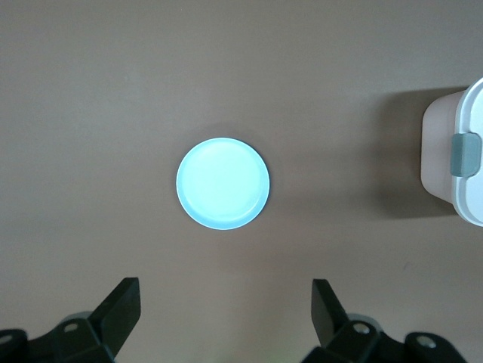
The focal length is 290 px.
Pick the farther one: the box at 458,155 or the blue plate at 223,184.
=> The blue plate
